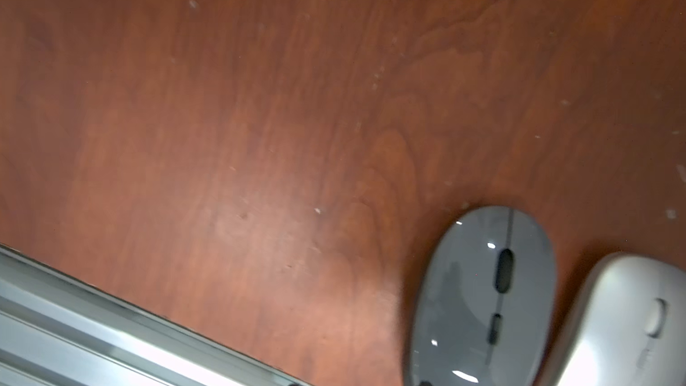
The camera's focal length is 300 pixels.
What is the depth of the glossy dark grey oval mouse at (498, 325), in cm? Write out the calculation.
Physical span ≈ 6.4 cm
Opposite edges: (417, 298), (547, 342)
Apparent span = sqrt((547 - 417)^2 + (342 - 298)^2) = 137 px
Depth = focal length * physical span / apparent span = 300 * 6.4 / 137 = 14.0 cm
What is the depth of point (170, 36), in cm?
13.7
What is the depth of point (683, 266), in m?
0.157
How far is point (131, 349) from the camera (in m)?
0.165
